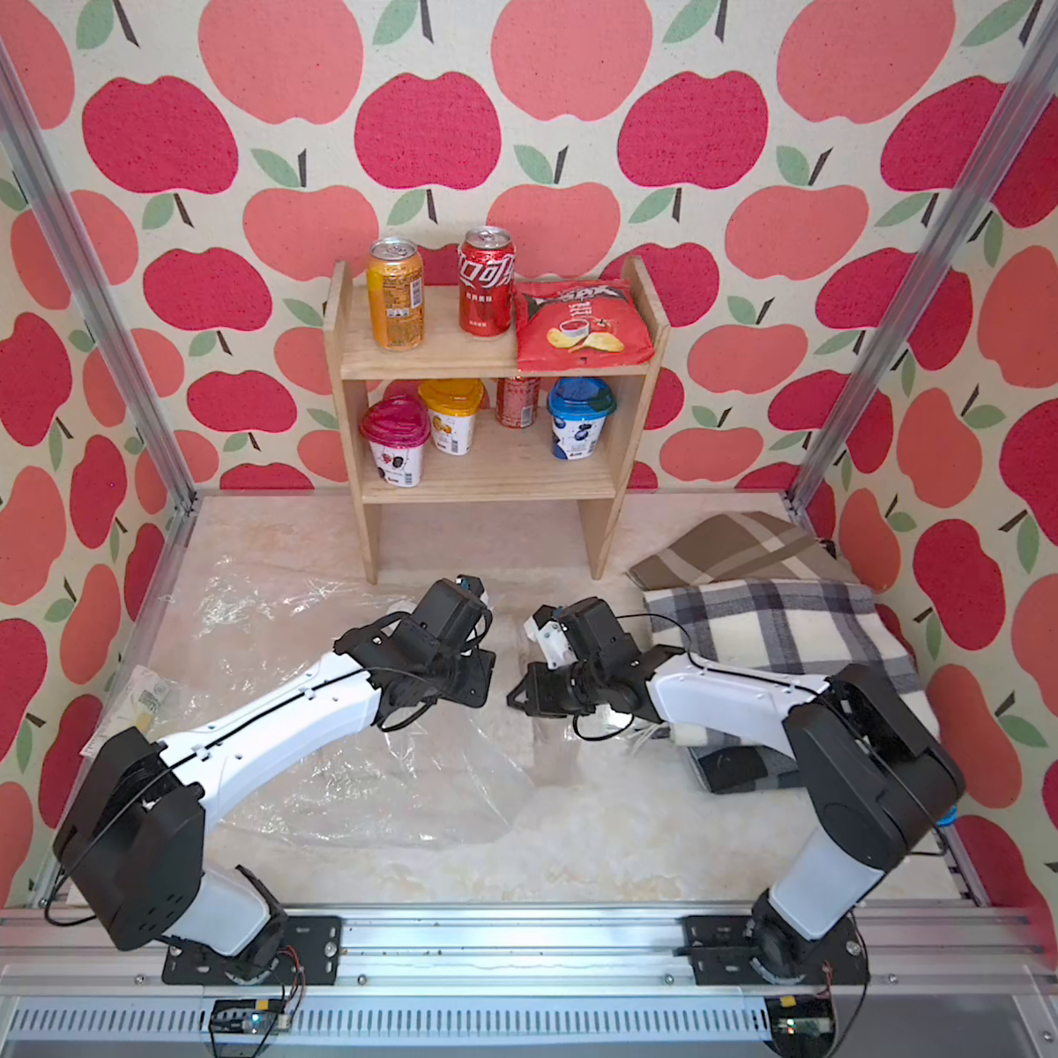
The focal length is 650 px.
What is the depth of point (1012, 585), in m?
0.783
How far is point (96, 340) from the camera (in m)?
0.987
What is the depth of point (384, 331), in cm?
76.7
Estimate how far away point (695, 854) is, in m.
0.828
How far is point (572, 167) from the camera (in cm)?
85.3
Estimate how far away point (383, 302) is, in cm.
73.8
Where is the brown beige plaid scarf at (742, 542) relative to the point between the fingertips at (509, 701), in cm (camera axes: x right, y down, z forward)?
41.3, -22.7, 18.6
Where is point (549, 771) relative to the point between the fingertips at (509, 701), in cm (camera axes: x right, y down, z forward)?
5.6, 9.5, -1.3
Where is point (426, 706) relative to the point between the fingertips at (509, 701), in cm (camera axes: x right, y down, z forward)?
-10.9, -3.6, -18.1
